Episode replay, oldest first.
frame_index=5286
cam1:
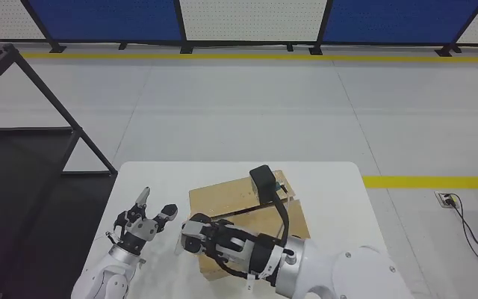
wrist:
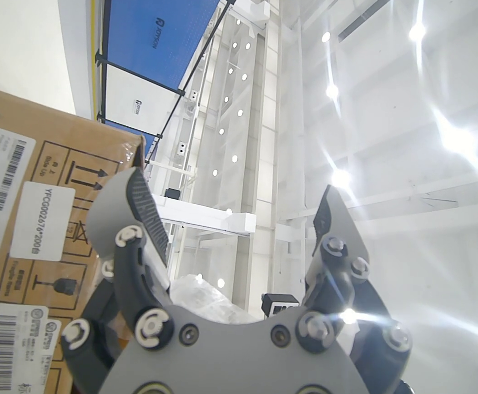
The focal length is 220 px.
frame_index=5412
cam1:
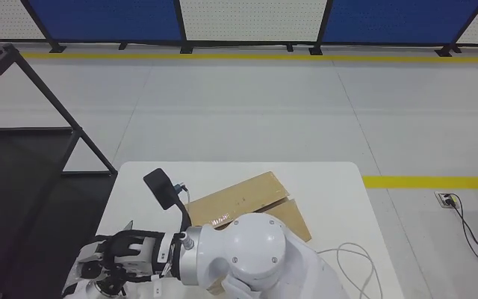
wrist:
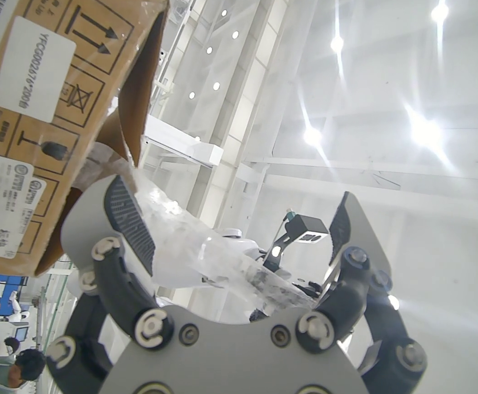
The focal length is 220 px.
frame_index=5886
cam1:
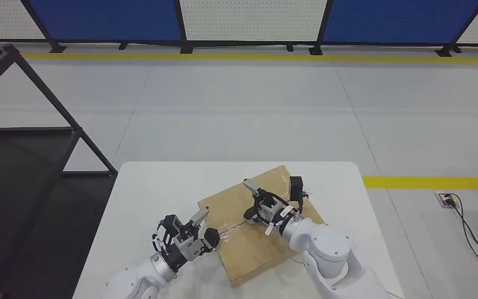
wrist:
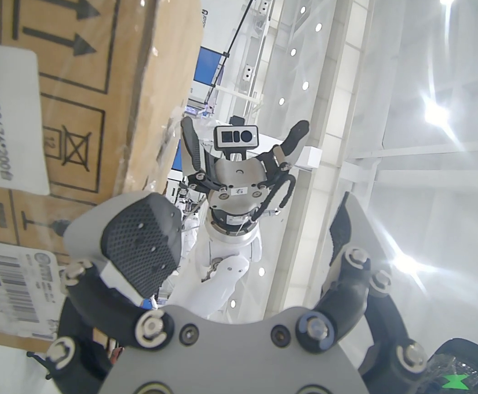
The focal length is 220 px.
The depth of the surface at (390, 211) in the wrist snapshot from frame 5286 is 401 centimeters.
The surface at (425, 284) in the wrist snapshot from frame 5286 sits 339 centimeters from the camera.
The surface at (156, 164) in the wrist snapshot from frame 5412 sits 691 centimeters from the camera.
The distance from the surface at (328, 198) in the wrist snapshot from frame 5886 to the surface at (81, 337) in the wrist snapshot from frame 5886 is 580 centimeters.
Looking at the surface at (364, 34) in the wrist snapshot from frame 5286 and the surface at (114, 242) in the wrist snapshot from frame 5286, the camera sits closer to the surface at (114, 242) in the wrist snapshot from frame 5286.
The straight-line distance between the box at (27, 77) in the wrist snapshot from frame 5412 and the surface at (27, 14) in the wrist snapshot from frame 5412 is 3 centimeters.
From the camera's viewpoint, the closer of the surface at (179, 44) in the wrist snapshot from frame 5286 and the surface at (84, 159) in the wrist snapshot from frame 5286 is the surface at (84, 159) in the wrist snapshot from frame 5286.
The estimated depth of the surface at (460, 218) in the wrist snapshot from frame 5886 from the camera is 311 centimeters.
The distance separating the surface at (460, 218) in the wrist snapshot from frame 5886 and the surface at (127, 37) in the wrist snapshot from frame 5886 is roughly 454 centimeters.
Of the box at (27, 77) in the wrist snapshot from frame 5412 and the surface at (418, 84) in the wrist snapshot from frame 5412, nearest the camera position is the box at (27, 77) in the wrist snapshot from frame 5412.
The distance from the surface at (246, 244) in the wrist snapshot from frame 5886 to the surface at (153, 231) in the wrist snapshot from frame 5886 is 24 centimeters.
